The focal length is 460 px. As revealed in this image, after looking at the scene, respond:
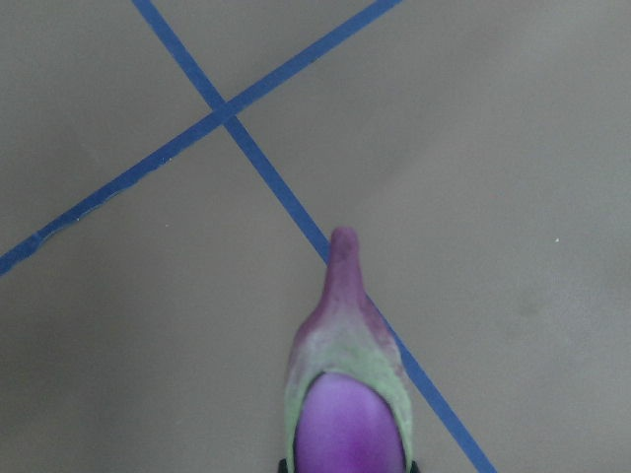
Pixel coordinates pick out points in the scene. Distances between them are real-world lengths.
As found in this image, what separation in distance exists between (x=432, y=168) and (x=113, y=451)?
0.270m

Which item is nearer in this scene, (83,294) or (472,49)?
(83,294)

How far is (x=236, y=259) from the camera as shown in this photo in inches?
11.49

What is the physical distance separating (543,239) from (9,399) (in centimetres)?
35.5

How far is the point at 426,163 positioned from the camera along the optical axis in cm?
30.5

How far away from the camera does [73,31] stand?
11.50 inches

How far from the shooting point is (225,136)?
296mm

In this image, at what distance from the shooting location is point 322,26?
30.5 cm

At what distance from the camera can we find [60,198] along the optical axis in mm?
285

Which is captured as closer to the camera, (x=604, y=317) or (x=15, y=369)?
(x=15, y=369)

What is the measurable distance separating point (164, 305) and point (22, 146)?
0.134m

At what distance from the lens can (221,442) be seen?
286 mm

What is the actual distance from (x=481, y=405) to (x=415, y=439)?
0.049m

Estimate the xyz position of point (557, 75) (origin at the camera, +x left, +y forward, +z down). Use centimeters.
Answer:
(-16.7, 31.5, -11.3)

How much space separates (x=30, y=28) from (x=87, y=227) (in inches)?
5.25

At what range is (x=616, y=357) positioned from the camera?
0.308 meters

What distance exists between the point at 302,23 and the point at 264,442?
27.3 centimetres

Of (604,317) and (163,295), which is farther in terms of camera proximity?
(604,317)

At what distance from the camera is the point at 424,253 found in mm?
301

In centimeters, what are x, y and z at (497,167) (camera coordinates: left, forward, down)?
(-12.2, 30.8, -4.8)

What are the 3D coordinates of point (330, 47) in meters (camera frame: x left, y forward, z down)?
(-0.010, 0.303, -0.126)
